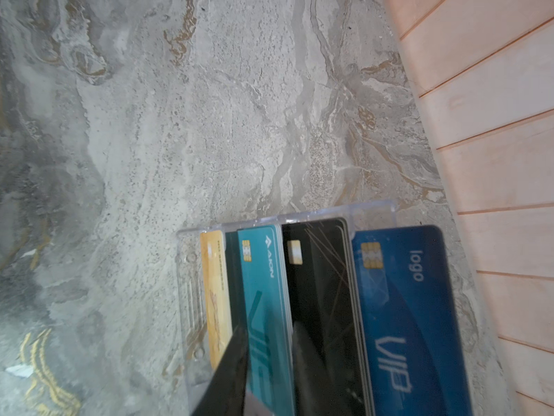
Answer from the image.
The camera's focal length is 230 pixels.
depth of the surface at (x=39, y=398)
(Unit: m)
Depth: 0.133 meters.
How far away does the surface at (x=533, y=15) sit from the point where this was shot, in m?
0.200 meters from the camera.
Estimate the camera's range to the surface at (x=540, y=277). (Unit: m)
I'd estimate 0.246 meters.
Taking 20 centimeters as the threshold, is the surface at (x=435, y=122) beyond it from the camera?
yes
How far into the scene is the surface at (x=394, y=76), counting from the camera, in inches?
Maybe 9.9 inches.
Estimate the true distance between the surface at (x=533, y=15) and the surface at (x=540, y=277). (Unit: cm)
roughly 22.7 centimeters
